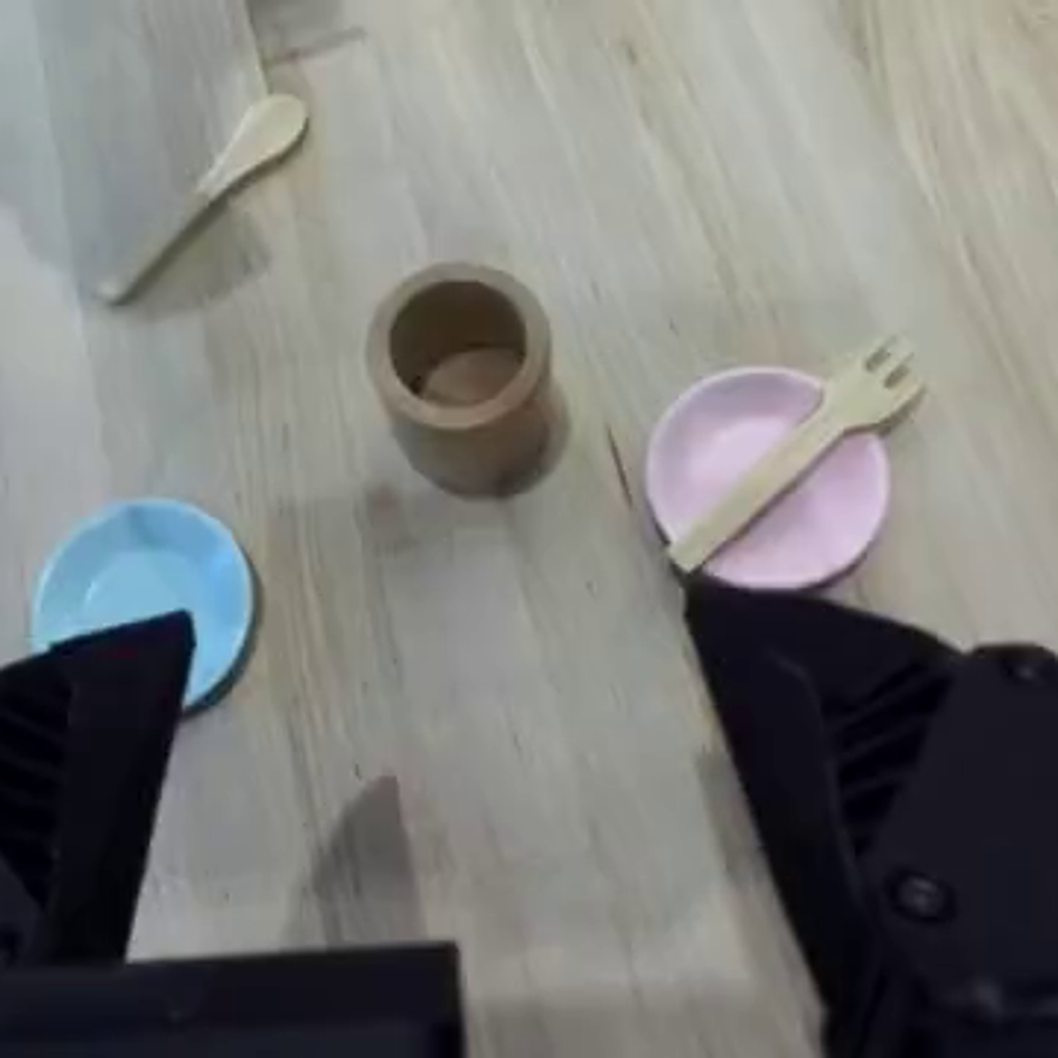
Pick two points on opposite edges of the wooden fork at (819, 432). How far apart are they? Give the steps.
True span ≈ 9.7 cm
Opposite edges: (689, 529), (913, 363)
Apparent span = √((913 - 689)² + (529 - 363)²) = 279 px
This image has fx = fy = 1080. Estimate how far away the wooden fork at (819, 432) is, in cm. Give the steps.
Depth = focal length × true span / apparent span = 1080 × 9.7 / 279 = 37.5 cm
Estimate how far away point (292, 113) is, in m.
0.435
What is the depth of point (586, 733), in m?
0.354
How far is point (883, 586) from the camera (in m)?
0.358
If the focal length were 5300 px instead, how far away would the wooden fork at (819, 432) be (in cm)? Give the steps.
Depth = focal length × true span / apparent span = 5300 × 9.7 / 279 = 184.3 cm
